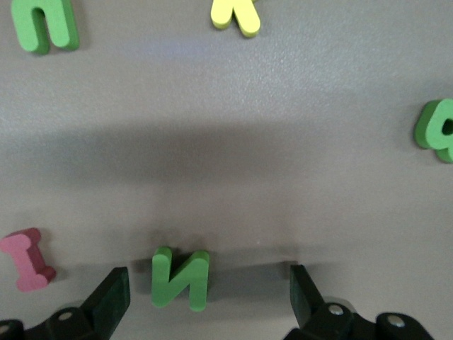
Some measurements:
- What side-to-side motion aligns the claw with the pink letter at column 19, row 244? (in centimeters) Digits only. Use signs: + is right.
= -9.7
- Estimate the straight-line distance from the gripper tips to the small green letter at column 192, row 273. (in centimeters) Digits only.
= 2.5
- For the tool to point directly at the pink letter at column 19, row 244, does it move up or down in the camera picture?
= up
